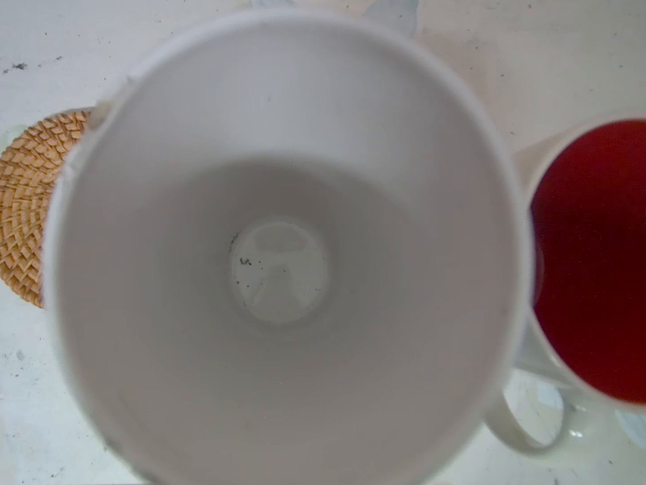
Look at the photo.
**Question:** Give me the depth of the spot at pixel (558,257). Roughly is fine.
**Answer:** Close to 0.18 metres.

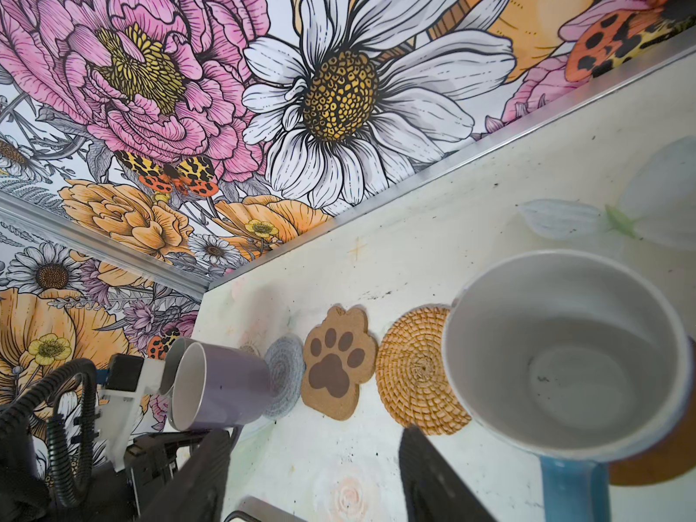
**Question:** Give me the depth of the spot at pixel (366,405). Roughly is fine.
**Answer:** Close to 0.30 metres.

